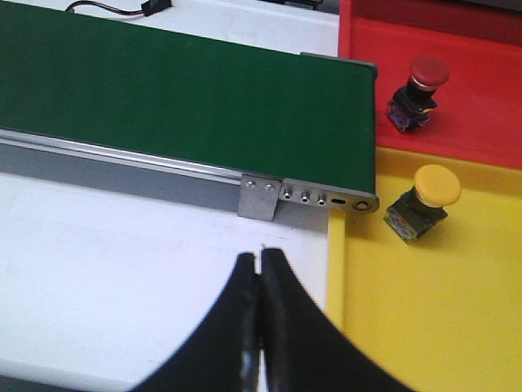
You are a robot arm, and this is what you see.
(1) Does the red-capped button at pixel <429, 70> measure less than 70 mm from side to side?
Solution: yep
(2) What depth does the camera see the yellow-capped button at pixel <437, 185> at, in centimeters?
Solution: The estimated depth of the yellow-capped button at pixel <437, 185> from the camera is 36 cm.
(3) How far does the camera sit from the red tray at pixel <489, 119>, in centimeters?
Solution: The z-distance from the camera to the red tray at pixel <489, 119> is 51 cm.
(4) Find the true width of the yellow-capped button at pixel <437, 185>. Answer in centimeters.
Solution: The yellow-capped button at pixel <437, 185> is roughly 4 cm across.
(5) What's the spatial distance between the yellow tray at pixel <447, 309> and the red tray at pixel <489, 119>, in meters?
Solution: The red tray at pixel <489, 119> lies at a distance from the yellow tray at pixel <447, 309> of about 0.24 m.
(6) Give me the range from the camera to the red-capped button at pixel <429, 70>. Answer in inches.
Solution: The red-capped button at pixel <429, 70> is at a depth of 17 in.
